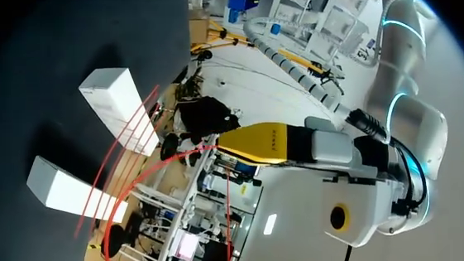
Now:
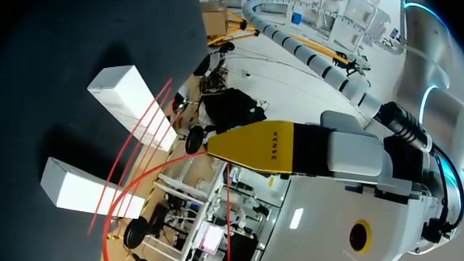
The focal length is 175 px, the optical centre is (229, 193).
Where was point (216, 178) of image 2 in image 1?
[190, 186]
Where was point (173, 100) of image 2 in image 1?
[152, 107]
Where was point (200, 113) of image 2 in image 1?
[175, 121]
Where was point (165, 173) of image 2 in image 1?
[141, 181]
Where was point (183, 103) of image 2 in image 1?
[158, 110]
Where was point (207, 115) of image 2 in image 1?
[182, 123]
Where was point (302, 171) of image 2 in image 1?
[293, 159]
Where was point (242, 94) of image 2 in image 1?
[217, 102]
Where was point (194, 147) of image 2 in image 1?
[169, 154]
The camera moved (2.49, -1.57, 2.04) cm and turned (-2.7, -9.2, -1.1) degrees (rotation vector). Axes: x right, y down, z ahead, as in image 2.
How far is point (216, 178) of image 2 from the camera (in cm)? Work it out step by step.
Match in image 1: (190, 186)
Lens distortion: small
Without the rotation = (190, 186) rotated by (2.7, 9.2, 1.1) degrees = (219, 177)
Shift in x = 219 − 216 = 3 px, too small to triangulate
Estimated depth ≈ 193.8 cm
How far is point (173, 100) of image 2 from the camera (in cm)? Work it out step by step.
Match in image 1: (152, 107)
Lens distortion: too large to triangulate
Estimated depth ≈ 168.6 cm
